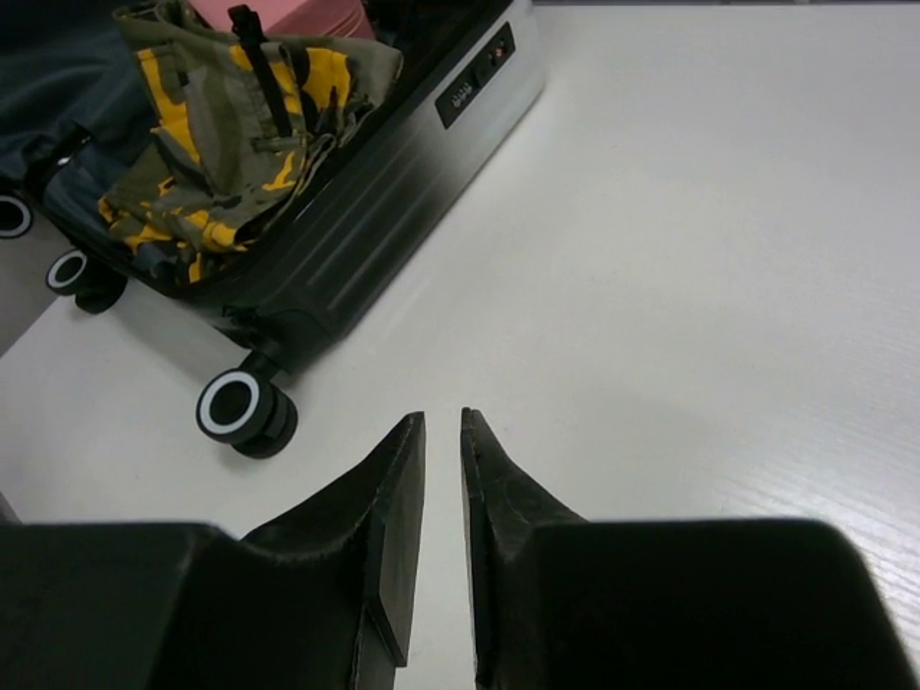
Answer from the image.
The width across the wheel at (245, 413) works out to 7cm.
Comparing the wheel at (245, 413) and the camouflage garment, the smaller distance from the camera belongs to the wheel.
